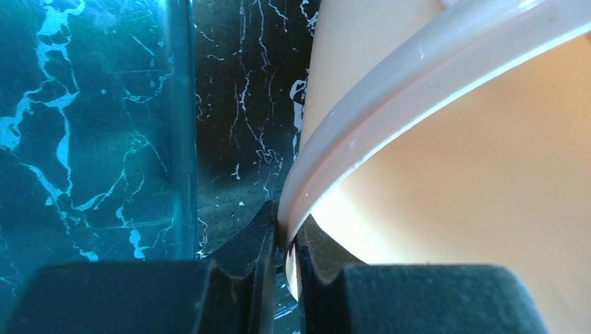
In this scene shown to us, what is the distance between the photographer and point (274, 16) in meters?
0.253

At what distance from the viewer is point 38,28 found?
172 mm

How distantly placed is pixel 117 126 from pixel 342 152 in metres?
0.189

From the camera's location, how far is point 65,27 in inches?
7.01

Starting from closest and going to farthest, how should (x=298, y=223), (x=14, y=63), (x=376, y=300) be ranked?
1. (x=376, y=300)
2. (x=298, y=223)
3. (x=14, y=63)

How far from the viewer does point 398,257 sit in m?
0.176

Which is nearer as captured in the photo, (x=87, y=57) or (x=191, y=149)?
(x=87, y=57)

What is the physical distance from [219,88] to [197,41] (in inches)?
1.50

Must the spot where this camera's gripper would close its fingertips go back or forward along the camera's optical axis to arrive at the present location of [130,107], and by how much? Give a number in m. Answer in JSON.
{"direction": "forward", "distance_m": 0.064}

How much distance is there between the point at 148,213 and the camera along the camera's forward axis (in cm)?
24.6

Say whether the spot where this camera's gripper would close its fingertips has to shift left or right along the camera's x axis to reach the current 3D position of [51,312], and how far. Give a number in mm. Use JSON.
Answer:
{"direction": "left", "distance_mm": 22}

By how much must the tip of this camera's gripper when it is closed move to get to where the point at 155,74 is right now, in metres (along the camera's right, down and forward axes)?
(-0.094, -0.087, 0.066)

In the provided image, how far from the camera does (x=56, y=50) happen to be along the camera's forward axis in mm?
179

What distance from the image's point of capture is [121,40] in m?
0.197

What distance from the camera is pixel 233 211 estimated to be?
29.6cm

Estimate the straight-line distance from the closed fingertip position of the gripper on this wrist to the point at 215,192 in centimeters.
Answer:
14.3

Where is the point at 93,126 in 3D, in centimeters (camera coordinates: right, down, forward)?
(-13.4, -2.9, 20.4)

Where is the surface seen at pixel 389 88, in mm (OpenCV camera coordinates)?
(25, -20, 75)

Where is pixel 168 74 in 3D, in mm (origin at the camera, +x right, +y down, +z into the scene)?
(-89, -71, 220)

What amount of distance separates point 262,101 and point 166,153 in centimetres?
9.5

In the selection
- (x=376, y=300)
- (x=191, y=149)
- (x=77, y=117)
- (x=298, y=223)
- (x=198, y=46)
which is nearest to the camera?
(x=376, y=300)

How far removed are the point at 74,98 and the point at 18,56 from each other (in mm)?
33

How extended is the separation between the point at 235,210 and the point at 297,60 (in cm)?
15.5

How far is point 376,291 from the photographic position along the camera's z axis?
0.032 m

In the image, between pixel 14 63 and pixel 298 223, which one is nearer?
pixel 298 223

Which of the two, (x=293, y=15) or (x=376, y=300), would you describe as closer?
(x=376, y=300)

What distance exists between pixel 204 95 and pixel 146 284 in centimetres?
22.7
